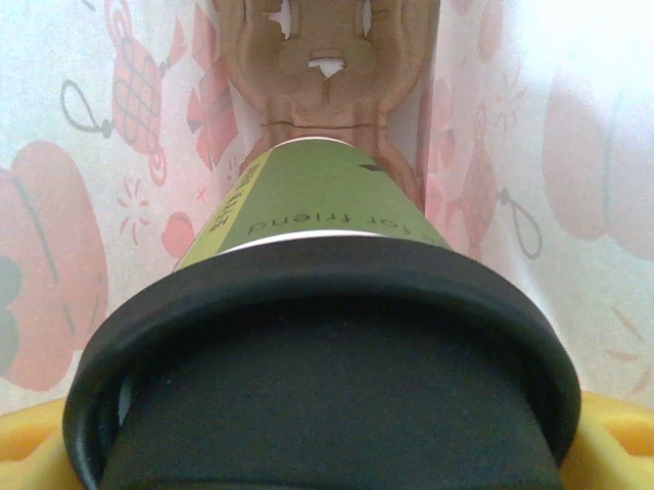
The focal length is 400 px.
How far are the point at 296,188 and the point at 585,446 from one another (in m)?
0.079

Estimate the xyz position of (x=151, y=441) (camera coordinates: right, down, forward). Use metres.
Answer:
(-0.024, 0.027, 0.055)

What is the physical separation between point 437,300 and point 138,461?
0.153 ft

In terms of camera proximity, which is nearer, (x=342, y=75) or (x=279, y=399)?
(x=279, y=399)

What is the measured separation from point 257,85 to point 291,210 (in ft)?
0.614

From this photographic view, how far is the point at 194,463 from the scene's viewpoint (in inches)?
2.00

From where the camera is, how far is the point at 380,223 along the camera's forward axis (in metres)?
0.076

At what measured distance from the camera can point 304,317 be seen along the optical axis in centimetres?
6.0

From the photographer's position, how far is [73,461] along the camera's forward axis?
0.071 meters

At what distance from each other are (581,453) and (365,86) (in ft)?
0.693

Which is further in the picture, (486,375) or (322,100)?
(322,100)

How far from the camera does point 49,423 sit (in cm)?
7.3

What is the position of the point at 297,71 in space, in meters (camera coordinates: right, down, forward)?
(-0.018, -0.108, 0.244)

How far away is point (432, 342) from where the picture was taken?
6.1cm

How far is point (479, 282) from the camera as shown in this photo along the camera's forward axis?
2.40 inches

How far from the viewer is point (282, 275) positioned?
0.055 metres
